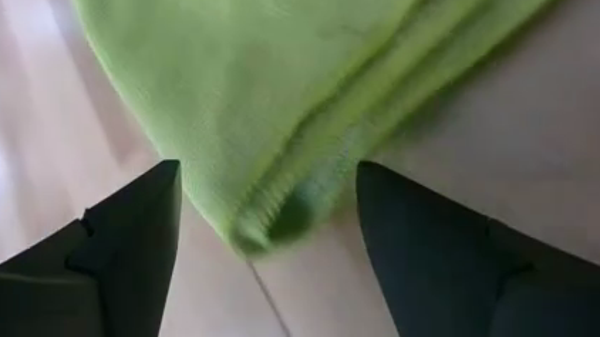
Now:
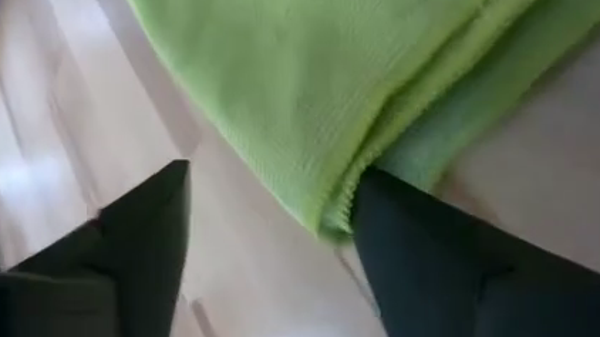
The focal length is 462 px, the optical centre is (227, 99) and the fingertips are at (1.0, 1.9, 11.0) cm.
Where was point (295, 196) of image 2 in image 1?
[212, 203]
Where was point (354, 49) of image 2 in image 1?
[280, 67]
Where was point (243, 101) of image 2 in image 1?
[172, 106]
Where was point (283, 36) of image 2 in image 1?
[216, 50]
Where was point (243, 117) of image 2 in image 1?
[170, 121]
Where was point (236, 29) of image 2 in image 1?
[174, 40]
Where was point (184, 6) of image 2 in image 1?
[126, 12]
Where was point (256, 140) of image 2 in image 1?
[177, 150]
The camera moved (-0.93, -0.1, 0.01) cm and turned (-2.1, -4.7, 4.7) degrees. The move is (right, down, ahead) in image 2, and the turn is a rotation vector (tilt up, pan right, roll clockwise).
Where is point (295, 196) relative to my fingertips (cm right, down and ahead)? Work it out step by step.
In image 1: (212, 203)
Lens distortion: small
Without the rotation = (212, 203) rotated by (2.1, 4.7, -4.7) degrees = (258, 185)
Shift in x = 258 - 295 = -37 px
Pixels from centre = 258 - 227 = 31 px
Depth = (focal length × move right - pixels from centre × move ahead) / shift = (462 × (-0.93) - 31 × 0.01) / (-37) = (-429.66 - 0.31) / (-37) = -429.97 / (-37) = 11.6 cm
Right of the camera = (x - centre x) × depth / focal length = (295 - 227) × 11.6 / 462 = 1.7 cm
Down from the camera = (y - centre y) × depth / focal length = (196 - 99) × 11.6 / 462 = 2.4 cm
From the fingertips = (right, down, depth) - fingertips = (1.7, 2.4, 11.6) - (1.0, 1.9, 11.0) = (0.7, 0.5, 0.6) cm
Between the fingers? yes
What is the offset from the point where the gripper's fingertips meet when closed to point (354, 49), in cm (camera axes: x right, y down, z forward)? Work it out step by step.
In image 1: (280, 67)
Lens distortion: small
Without the rotation = (280, 67) rotated by (2.1, 4.7, -4.7) degrees = (315, 44)
Shift in x = 315 - 354 = -39 px
Pixels from centre = 315 - 227 = 88 px
Depth = (focal length × move right - pixels from centre × move ahead) / shift = (462 × (-0.93) - 88 × 0.01) / (-39) = (-429.66 - 0.88) / (-39) = -430.54 / (-39) = 11.0 cm
Right of the camera = (x - centre x) × depth / focal length = (354 - 227) × 11.0 / 462 = 3.0 cm
Down from the camera = (y - centre y) × depth / focal length = (49 - 99) × 11.0 / 462 = -1.2 cm
From the fingertips = (right, down, depth) - fingertips = (3.0, -1.2, 11.0) - (1.0, 1.9, 11.0) = (2.0, -3.1, 0.0) cm
Between the fingers? no
